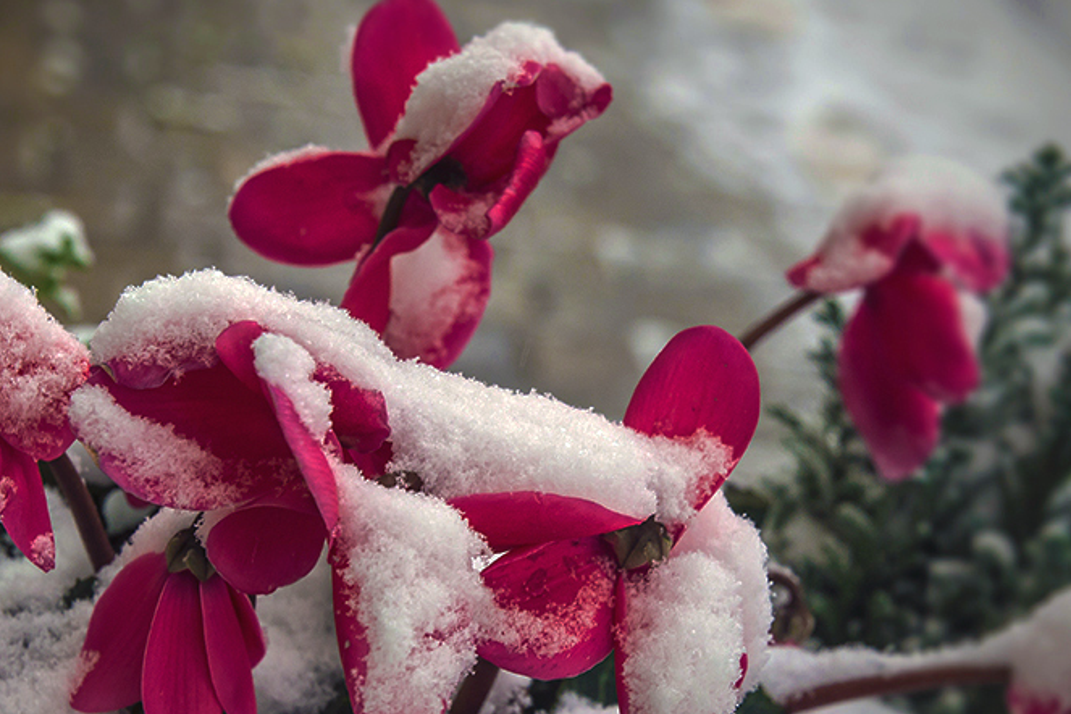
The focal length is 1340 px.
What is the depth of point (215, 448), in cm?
14.4
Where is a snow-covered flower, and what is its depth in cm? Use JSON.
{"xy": [643, 566], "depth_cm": 15.5}
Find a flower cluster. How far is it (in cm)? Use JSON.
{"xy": [417, 519], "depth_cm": 13.8}
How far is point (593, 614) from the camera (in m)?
0.153
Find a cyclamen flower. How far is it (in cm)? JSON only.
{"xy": [291, 475], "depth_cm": 14.6}
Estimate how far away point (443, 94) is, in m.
0.180
